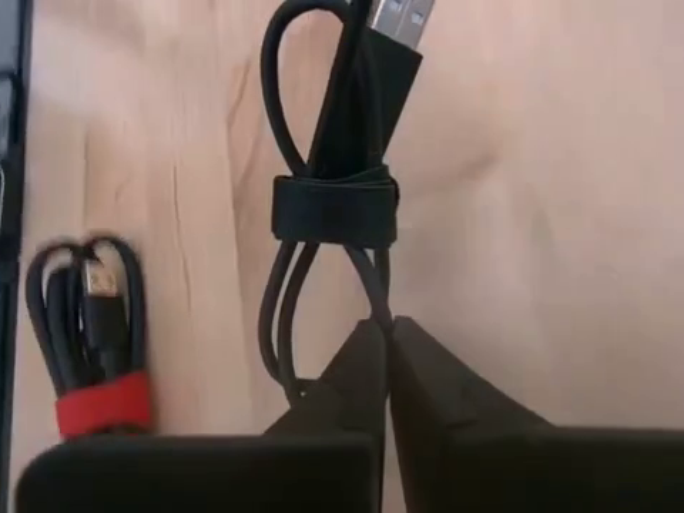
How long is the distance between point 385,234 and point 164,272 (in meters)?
0.111

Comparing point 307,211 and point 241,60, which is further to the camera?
point 241,60

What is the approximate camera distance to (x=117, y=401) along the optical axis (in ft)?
0.513

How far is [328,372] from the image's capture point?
75 mm

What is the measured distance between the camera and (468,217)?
0.123 m

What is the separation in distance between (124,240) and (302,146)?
9.4 cm

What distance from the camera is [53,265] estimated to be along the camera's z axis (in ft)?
0.579

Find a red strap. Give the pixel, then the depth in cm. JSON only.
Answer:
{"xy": [106, 405], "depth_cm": 15.5}

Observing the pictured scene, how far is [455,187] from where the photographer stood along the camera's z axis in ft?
0.413

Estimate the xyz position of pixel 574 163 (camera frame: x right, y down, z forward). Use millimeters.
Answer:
(57, -23, 112)

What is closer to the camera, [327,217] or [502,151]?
[327,217]

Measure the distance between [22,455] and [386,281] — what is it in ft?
0.658

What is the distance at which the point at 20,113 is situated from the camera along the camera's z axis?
0.268 meters

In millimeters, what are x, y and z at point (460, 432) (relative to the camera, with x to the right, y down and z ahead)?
(15, 23, 59)

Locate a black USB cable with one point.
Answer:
(332, 171)

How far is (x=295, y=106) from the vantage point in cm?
16.1

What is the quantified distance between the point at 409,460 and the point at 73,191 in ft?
0.702

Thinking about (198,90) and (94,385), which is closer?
(94,385)

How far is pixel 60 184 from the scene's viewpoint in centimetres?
23.1
